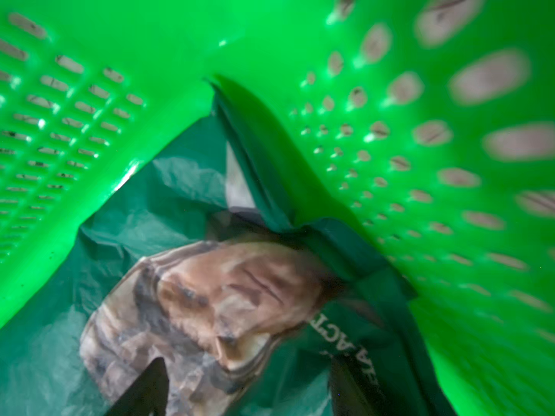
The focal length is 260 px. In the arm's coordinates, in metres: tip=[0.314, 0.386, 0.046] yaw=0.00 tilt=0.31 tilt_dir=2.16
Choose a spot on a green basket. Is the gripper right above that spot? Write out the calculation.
Green basket: pixel (7, 77)
Where the gripper would land: (254, 369)
Gap right in the image ≈ -0.061 m
Gap up in the image ≈ 0.089 m
Image right, in the arm's axes = (cos(yaw), sin(yaw)) = (cos(0.00), sin(0.00)) = (1.000, 0.000)
Image up, in the arm's axes = (-sin(yaw), cos(yaw)) = (0.000, 1.000)
Move = gap right · image right + gap up · image up = -0.061 · (1.000, 0.000) + 0.089 · (0.000, 1.000) = (-0.061, 0.089) m
Target = tip + move = (0.314, 0.386) + (-0.061, 0.089) = (0.253, 0.475) m
Length of the move = √((-0.061)² + 0.089²) = 0.108 m
Lined up (within 0.02 m)? 0.108 ≥ 0.02, so no
